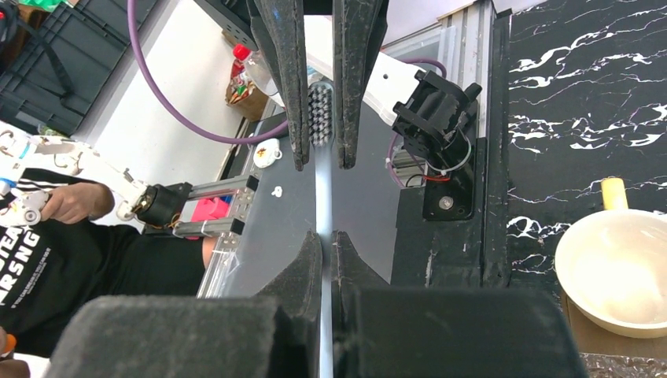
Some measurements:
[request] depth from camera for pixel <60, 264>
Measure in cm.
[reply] approximately 89.8 cm
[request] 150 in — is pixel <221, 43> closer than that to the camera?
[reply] yes
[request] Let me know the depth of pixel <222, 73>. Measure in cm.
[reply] approximately 253.6 cm
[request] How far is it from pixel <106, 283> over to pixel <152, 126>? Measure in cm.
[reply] approximately 140.8 cm
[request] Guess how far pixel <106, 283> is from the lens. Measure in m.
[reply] approximately 0.951 m
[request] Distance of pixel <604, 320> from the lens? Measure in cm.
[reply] approximately 22.0 cm
